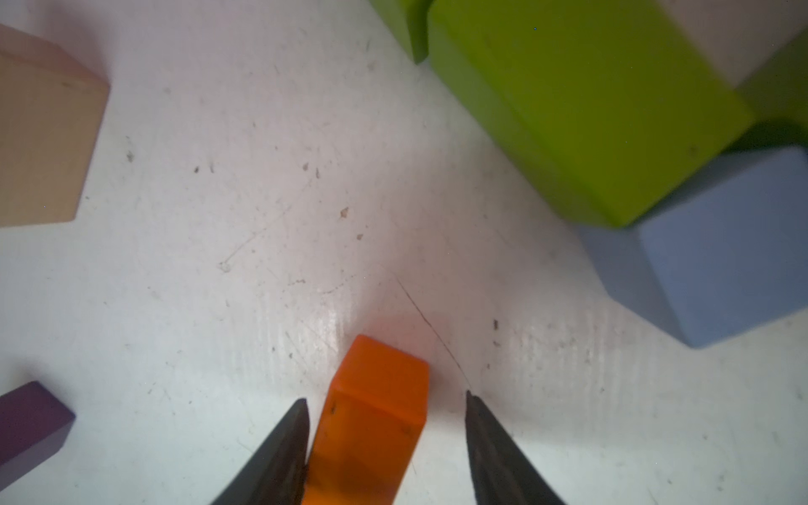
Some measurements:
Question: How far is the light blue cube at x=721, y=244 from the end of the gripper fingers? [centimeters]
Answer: It measures 9.4 centimeters.

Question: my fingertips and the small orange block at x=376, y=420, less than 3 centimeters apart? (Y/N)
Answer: Y

